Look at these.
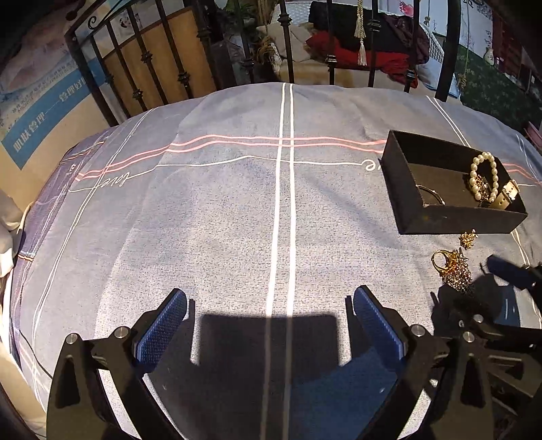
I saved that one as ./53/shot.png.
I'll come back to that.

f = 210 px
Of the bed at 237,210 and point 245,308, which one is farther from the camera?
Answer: the bed at 237,210
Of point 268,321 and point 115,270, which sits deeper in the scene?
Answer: point 115,270
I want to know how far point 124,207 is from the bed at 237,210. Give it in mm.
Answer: about 145 millimetres
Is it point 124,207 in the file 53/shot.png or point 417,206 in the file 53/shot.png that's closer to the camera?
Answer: point 417,206 in the file 53/shot.png
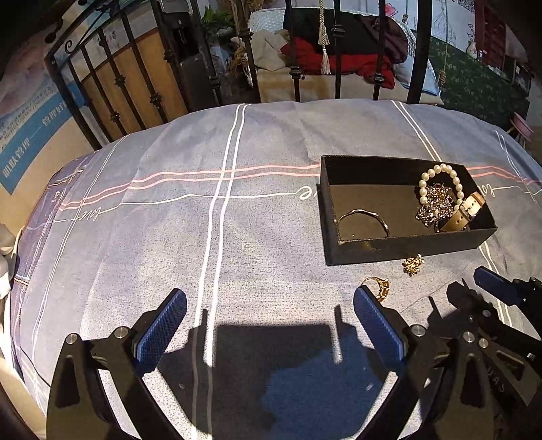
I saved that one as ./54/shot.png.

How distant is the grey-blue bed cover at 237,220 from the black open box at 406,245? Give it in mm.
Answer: about 157 millimetres
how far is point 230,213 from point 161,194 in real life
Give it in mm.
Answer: about 103 millimetres
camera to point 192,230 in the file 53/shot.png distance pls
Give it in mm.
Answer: about 166 millimetres
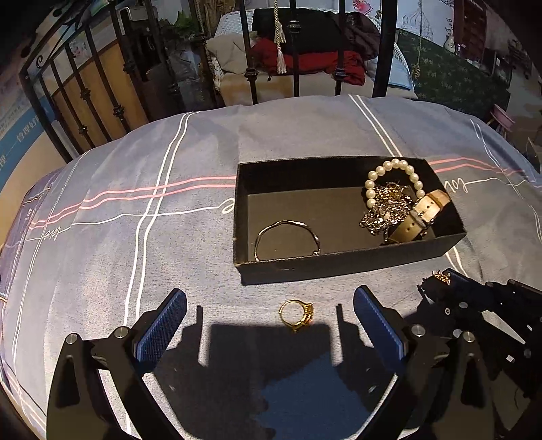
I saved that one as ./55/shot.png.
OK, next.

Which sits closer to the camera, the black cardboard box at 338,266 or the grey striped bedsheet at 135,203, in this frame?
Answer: the black cardboard box
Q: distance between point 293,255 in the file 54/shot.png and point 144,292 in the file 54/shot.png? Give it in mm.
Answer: about 145 millimetres
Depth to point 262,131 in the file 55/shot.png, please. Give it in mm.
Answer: about 258 millimetres
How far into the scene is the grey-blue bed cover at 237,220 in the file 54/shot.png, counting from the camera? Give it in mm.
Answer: about 203 millimetres
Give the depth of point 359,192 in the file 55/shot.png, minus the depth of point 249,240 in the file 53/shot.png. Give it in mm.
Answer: 41 millimetres
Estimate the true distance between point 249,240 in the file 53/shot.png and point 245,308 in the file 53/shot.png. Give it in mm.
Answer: about 52 millimetres
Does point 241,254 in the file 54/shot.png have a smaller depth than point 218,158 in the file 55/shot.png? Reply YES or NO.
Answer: YES
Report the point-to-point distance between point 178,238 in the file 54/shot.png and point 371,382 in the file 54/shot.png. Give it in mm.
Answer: about 218 millimetres
